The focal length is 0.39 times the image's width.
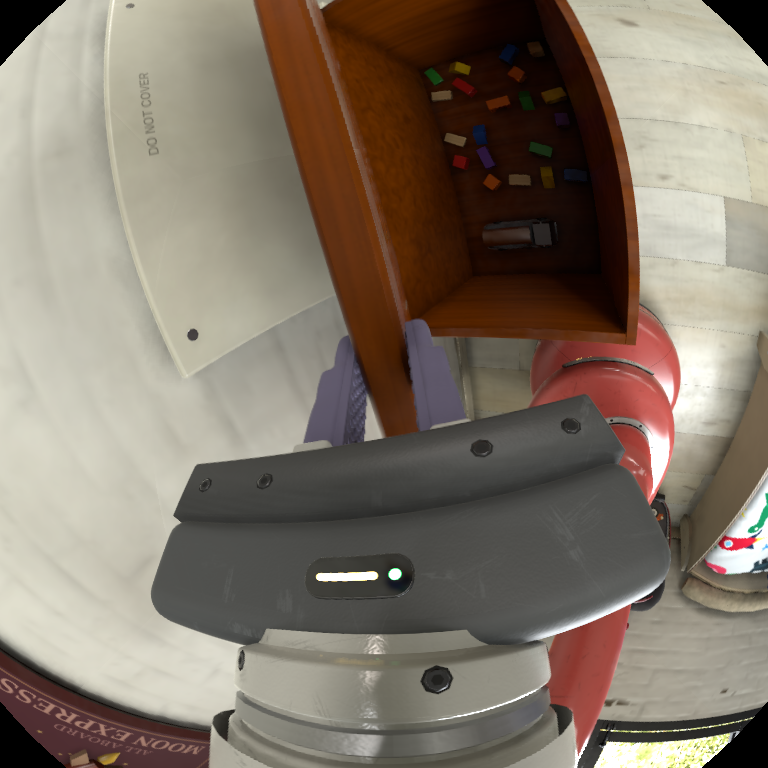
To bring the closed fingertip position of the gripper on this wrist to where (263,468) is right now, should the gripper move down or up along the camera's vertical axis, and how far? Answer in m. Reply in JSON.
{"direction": "down", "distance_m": 0.042}

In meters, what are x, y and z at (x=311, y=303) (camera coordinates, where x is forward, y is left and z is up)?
(0.413, 0.104, 0.116)

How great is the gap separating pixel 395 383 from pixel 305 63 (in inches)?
5.60

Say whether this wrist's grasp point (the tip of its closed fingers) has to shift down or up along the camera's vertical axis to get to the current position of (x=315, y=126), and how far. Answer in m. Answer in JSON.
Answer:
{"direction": "up", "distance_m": 0.074}

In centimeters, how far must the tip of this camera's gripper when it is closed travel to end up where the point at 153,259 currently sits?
27.3

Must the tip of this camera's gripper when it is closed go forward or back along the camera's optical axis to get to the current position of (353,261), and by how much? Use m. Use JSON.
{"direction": "back", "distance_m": 0.046}

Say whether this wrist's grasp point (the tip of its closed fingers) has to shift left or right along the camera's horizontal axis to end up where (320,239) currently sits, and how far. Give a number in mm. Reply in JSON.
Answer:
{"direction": "left", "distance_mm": 25}

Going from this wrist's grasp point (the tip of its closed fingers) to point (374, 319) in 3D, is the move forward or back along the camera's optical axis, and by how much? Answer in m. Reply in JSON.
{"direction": "back", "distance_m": 0.035}

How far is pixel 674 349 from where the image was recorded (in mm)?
509

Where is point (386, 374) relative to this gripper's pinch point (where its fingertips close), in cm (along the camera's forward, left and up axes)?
(-2.4, 0.0, -1.6)

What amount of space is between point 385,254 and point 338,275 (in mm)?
30

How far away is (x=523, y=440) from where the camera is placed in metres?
0.057

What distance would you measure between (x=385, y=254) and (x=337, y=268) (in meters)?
0.030

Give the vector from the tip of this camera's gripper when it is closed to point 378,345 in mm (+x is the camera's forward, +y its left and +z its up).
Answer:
(-30, 3, -5)

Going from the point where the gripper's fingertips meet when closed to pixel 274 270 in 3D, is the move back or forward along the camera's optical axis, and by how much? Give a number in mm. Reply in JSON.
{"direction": "forward", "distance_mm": 204}

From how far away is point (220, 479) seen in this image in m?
0.069

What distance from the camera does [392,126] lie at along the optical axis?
1.518ft

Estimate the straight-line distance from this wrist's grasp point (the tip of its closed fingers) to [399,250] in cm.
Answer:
43.3

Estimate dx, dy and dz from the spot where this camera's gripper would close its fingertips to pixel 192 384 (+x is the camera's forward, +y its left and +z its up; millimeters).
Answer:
(182, 248, -21)

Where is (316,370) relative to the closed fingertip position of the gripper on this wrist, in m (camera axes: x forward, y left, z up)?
(0.358, 0.118, 0.003)
